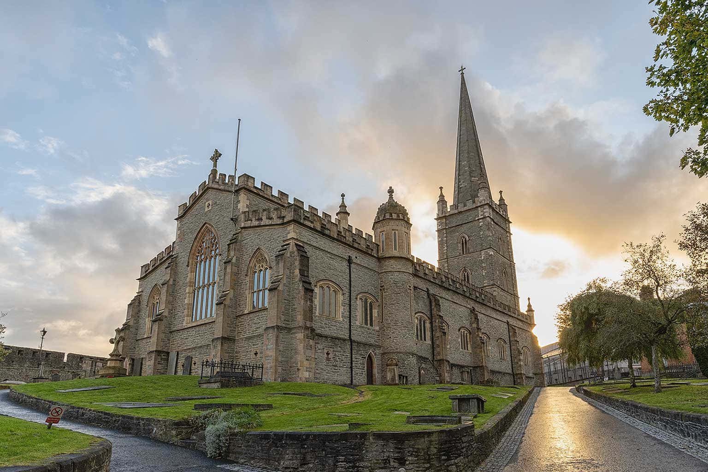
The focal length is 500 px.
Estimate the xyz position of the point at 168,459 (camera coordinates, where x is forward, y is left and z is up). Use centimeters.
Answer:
(1153, 430, -518)

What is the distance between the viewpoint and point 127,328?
38.9m

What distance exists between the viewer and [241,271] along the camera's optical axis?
31188 millimetres

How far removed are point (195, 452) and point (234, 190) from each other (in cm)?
2319

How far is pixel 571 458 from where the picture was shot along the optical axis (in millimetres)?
11805

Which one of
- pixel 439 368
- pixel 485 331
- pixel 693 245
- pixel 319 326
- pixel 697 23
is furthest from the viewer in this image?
pixel 485 331

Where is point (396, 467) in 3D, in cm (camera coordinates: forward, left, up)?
(997, -84, -464)

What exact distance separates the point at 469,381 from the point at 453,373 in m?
3.16

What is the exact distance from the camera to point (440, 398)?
70.5 feet

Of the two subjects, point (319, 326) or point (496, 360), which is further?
point (496, 360)

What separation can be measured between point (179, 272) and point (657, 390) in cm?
3031

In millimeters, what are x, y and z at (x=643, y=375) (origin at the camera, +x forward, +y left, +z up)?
(50656, -29425, -14232)

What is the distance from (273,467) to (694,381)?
31.7 metres

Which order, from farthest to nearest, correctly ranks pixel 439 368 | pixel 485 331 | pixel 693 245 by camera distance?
pixel 485 331, pixel 439 368, pixel 693 245

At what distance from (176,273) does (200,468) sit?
89.5 feet

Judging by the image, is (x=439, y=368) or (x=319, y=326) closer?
(x=319, y=326)

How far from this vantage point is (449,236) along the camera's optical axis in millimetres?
66750

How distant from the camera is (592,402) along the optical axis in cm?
2647

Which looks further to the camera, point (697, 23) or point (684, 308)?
point (684, 308)

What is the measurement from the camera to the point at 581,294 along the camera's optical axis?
106ft

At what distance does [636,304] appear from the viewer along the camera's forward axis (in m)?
25.6

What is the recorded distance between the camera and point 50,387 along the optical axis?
2470 cm

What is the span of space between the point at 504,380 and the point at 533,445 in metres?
39.6
